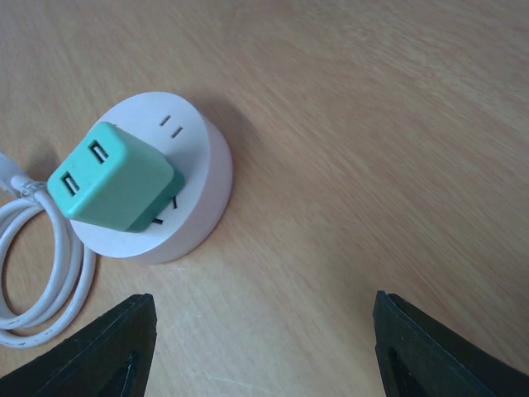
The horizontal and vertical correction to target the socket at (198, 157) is 35 millimeters left and 16 millimeters up.
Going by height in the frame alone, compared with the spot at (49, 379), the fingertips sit higher.
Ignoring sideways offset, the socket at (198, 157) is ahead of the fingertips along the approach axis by 91 millimeters.
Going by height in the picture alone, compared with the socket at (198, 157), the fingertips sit lower.
